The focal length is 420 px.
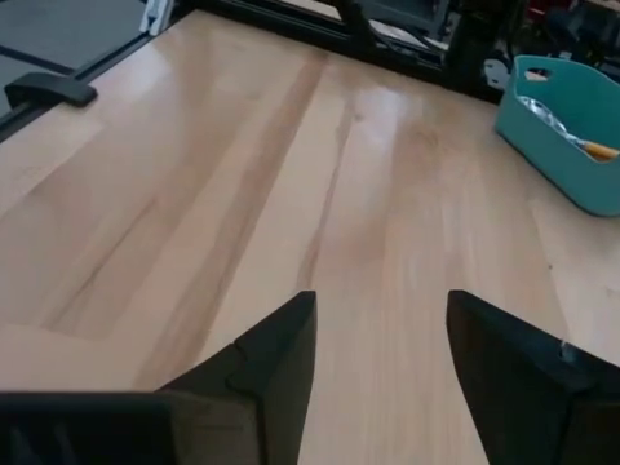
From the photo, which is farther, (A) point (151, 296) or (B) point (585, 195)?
(B) point (585, 195)

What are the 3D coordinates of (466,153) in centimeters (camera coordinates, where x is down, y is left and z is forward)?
(-8.4, -16.6, 43.1)

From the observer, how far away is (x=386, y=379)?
0.751 feet

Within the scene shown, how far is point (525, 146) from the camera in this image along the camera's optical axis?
442 millimetres

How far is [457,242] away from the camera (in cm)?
32.5

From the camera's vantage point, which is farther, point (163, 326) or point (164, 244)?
point (164, 244)

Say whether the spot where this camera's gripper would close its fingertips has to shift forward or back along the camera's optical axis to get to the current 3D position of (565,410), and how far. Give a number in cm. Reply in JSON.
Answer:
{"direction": "back", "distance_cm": 5.1}

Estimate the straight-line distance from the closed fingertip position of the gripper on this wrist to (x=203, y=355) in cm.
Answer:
14.1

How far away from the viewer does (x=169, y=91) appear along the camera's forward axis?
0.395 m

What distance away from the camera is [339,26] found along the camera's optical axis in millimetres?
563

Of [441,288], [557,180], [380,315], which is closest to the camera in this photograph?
[380,315]

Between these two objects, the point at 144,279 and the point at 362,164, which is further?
the point at 362,164

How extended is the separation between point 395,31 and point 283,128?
31.3cm

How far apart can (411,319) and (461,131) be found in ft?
0.940

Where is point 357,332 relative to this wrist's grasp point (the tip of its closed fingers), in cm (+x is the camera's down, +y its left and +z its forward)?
(4.0, -0.9, 13.9)

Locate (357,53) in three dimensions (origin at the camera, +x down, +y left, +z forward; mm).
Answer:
(-233, -62, 542)

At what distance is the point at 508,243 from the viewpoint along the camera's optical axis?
337mm

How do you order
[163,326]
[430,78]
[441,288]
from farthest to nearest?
[430,78], [441,288], [163,326]

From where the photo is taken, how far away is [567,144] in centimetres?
39.2

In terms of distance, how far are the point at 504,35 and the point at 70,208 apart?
507 millimetres

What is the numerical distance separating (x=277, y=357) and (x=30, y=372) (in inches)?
7.14

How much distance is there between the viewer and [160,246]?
0.264m

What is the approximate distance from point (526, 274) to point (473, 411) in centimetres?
26.3

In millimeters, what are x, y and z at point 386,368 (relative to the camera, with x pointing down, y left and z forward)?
(77, -44, 234)

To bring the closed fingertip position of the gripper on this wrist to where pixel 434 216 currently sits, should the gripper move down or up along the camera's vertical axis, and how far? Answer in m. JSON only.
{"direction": "up", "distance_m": 0.032}

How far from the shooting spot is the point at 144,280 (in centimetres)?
24.5

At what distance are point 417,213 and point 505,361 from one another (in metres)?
0.275
